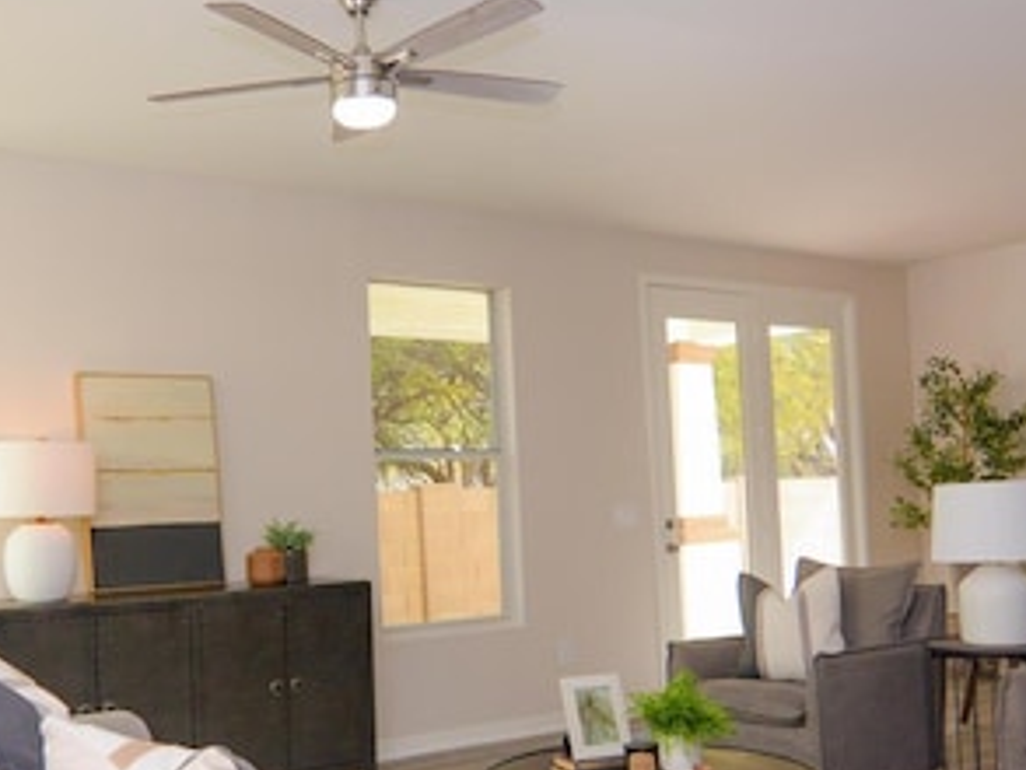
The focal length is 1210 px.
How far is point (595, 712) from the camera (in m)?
3.393
